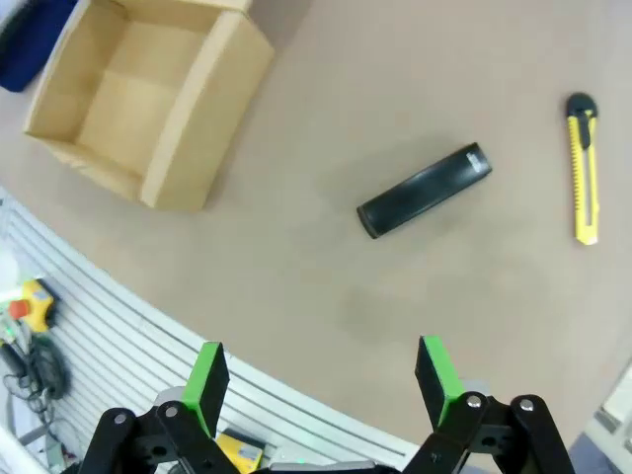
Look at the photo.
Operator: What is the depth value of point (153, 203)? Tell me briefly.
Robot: Somewhere near 26.6 cm.
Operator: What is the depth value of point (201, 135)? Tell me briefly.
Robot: Somewhere near 28.7 cm.
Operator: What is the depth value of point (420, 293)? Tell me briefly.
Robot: Somewhere near 31.3 cm.
